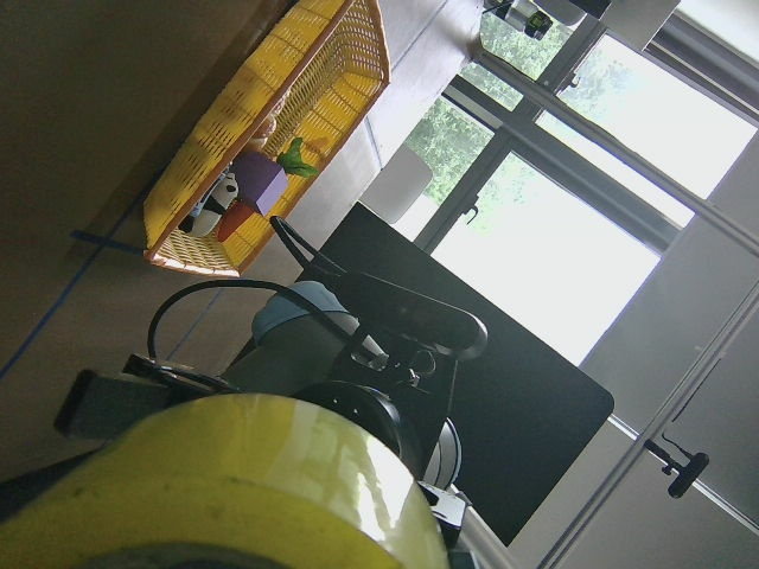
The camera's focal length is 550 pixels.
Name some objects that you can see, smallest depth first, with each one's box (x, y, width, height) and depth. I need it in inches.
- panda toy: [178, 172, 60, 65]; 26.1 in
- purple block: [230, 153, 58, 63]; 28.3 in
- yellow wicker basket: [143, 0, 246, 276]; 30.4 in
- green leafy toy: [276, 138, 43, 40]; 31.7 in

